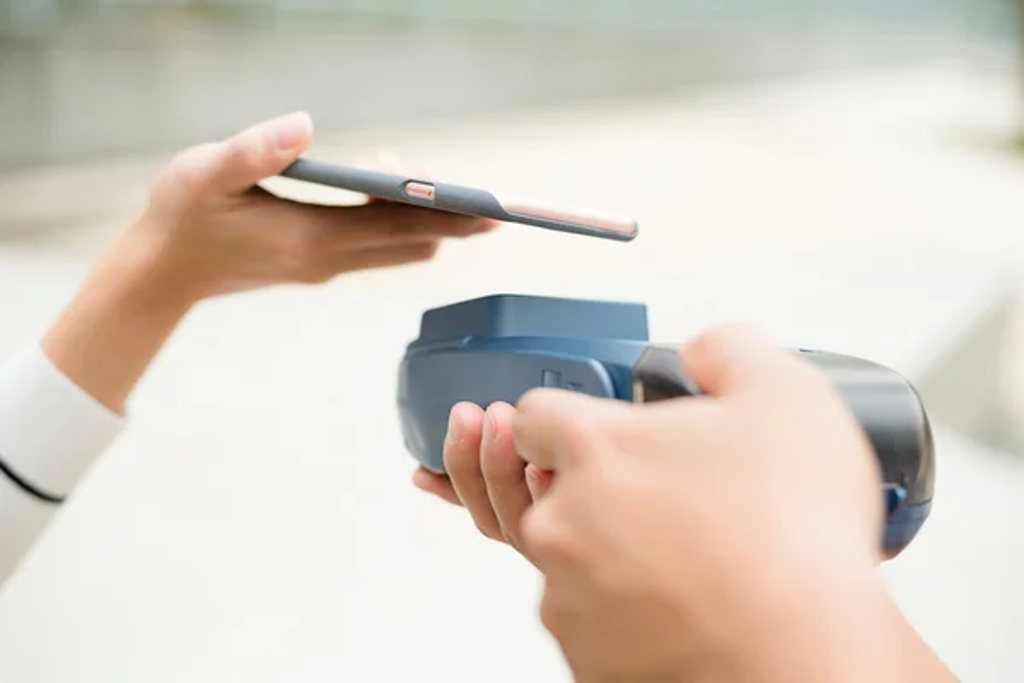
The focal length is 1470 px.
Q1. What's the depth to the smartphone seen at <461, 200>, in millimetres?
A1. 562 millimetres

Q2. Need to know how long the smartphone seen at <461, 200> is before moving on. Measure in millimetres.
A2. 140 millimetres

